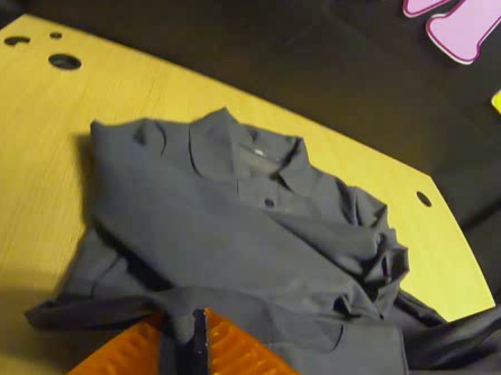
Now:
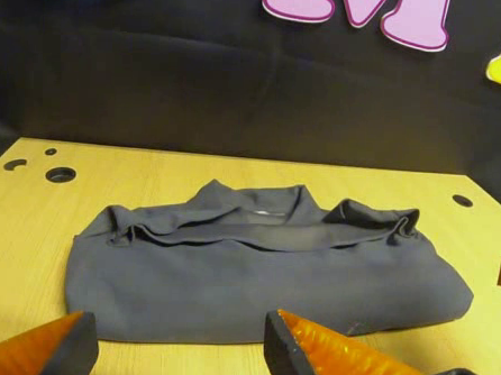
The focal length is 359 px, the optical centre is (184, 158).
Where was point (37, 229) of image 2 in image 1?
[35, 114]
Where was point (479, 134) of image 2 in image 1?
[460, 146]
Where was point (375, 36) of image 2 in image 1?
[418, 29]
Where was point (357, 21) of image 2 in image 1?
[410, 11]
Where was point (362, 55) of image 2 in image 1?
[398, 41]
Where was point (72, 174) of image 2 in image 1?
[76, 63]
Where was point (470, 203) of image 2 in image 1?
[429, 204]
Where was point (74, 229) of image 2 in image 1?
[75, 124]
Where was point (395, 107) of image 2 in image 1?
[403, 95]
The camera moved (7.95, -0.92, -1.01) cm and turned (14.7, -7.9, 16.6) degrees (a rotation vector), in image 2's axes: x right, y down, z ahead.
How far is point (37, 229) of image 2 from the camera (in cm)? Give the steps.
Same point in image 1: (35, 114)
Lens distortion: too large to triangulate
Depth ≈ 46.0 cm
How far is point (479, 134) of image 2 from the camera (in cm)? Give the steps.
Same point in image 1: (460, 146)
Lens distortion: too large to triangulate
Depth ≈ 62.4 cm
